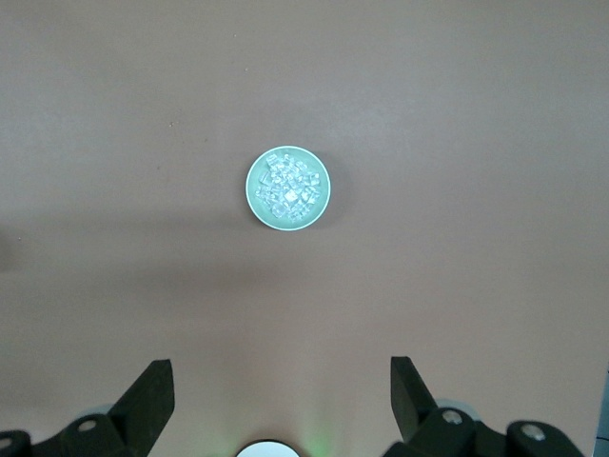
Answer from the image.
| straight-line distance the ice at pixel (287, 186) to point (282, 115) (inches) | 4.7 |
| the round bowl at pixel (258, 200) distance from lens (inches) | 23.8 |
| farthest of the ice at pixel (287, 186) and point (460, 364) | point (460, 364) |
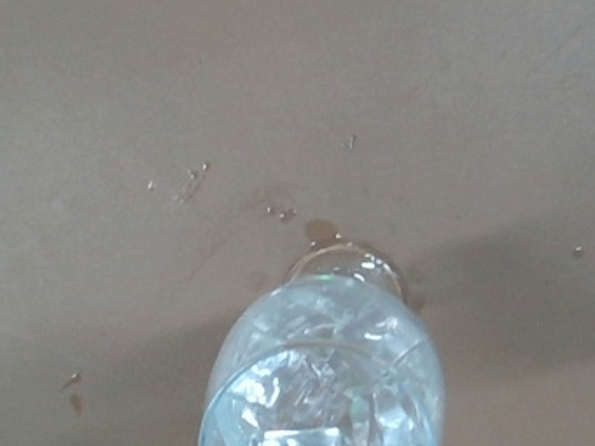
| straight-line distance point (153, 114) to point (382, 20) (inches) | 5.2 |
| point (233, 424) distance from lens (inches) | 6.9 |
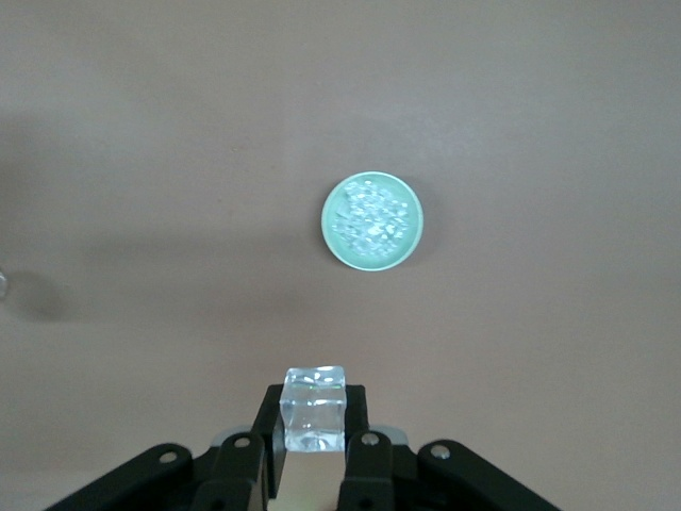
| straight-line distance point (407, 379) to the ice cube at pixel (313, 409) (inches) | 21.6 |
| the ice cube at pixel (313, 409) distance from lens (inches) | 5.4 |
